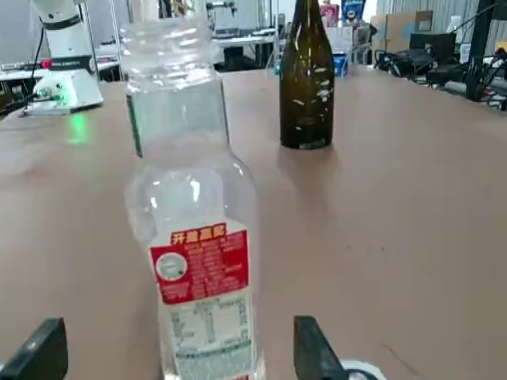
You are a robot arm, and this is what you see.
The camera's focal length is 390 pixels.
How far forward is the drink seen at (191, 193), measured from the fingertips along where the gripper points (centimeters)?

0.5 cm

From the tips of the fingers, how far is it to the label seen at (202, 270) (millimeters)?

21 mm

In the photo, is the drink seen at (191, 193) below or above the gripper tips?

above

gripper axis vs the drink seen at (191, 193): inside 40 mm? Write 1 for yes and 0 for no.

0

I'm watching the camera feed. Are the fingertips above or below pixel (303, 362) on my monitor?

above

